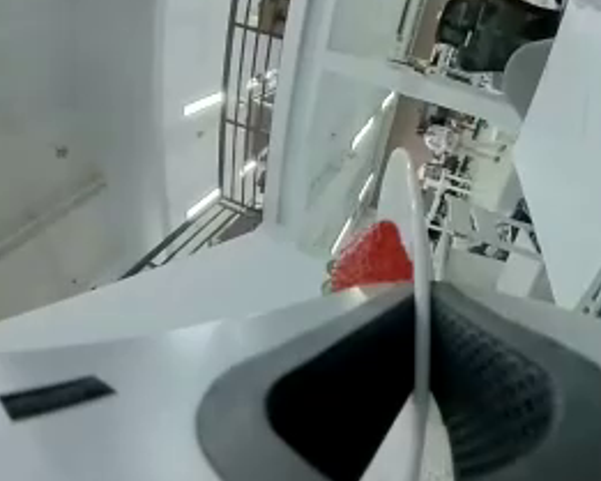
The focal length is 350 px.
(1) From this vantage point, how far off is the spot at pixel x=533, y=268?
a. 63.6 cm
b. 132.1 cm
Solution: b
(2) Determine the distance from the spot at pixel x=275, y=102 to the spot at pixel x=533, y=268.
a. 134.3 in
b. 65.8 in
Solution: a
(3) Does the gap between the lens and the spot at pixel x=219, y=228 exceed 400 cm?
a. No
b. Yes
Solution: b
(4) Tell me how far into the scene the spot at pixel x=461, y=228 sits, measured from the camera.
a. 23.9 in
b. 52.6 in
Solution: b
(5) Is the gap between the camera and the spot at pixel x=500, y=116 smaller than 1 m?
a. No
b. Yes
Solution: a
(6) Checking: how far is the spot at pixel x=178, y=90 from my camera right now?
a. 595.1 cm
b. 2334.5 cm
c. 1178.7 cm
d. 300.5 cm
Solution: a
